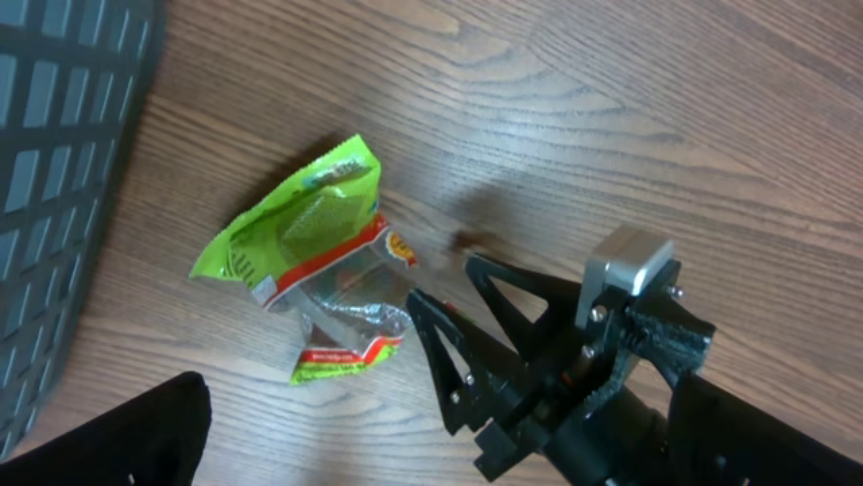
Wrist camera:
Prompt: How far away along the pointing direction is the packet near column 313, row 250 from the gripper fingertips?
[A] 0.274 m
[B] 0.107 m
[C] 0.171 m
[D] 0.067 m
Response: C

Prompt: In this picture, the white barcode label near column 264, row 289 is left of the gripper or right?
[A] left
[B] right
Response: A

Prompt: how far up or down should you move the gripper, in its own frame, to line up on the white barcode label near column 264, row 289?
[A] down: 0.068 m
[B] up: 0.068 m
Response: A

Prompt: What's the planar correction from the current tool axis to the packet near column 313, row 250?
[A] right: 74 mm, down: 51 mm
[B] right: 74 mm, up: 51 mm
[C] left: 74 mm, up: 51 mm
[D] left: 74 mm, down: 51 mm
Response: D

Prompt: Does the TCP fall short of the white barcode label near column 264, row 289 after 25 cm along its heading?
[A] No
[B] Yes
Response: A

